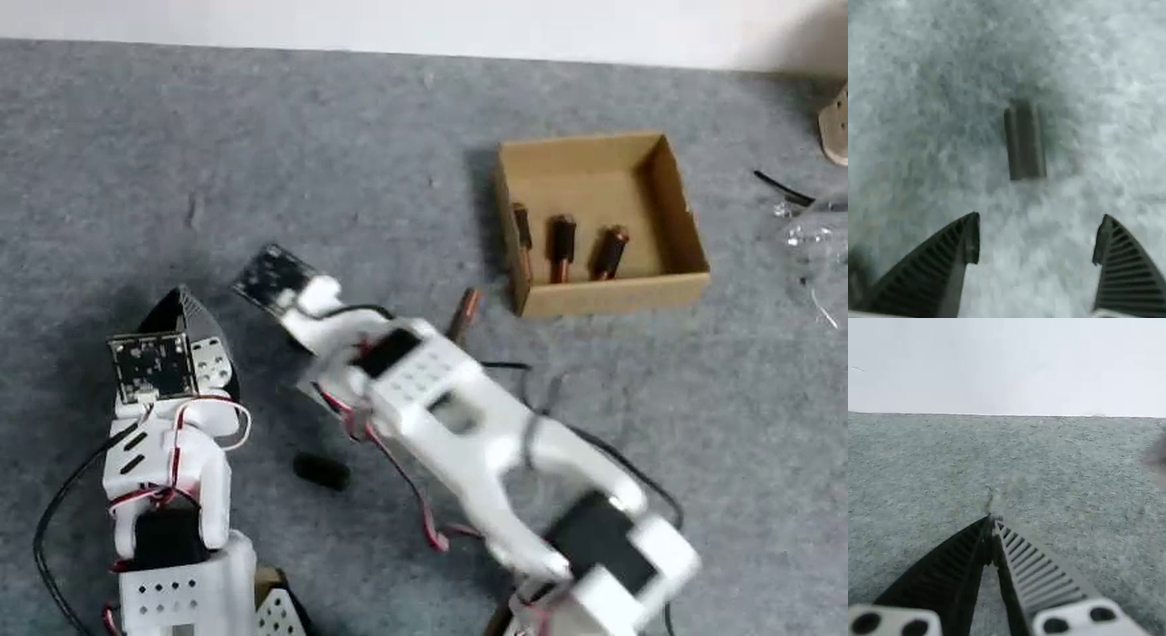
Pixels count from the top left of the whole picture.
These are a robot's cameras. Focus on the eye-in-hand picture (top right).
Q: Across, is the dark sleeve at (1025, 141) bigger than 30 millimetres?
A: no
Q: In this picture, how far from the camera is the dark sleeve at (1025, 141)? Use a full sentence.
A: From the viewpoint of this photo, the dark sleeve at (1025, 141) is 14.7 centimetres away.
